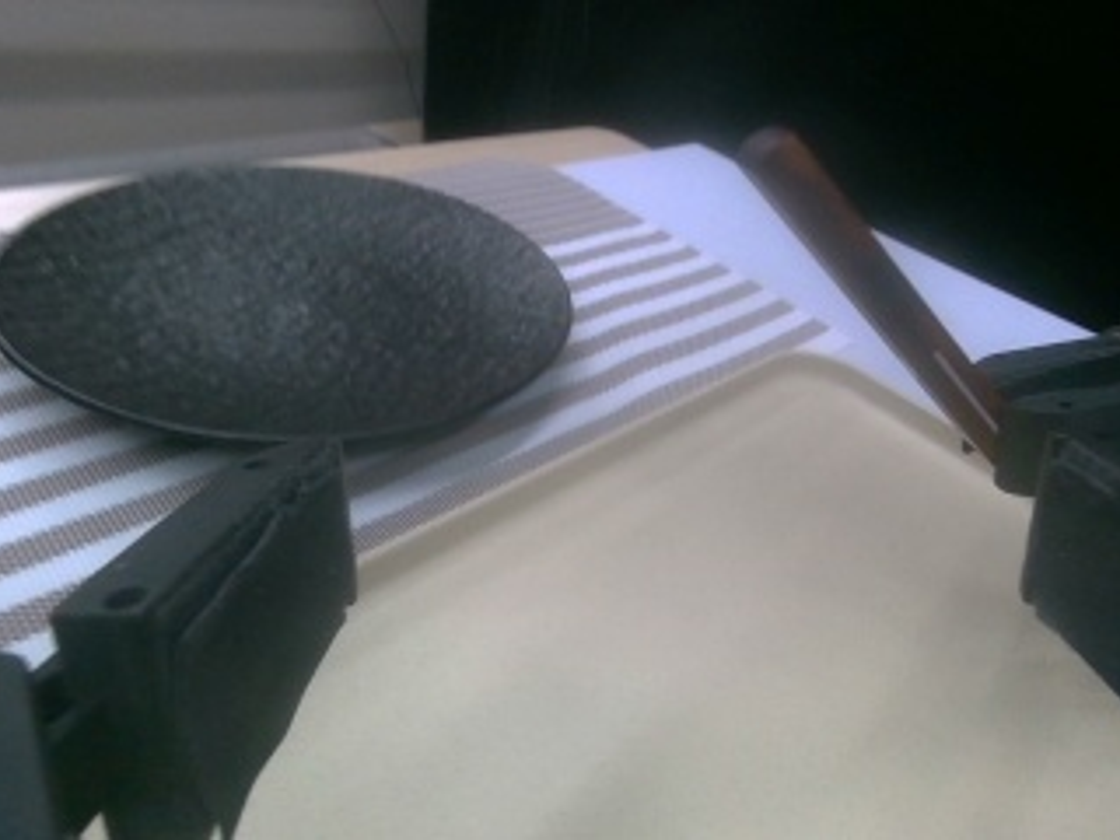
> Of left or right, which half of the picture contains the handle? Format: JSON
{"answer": "right"}
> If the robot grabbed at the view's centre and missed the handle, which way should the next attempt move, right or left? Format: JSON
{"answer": "right"}
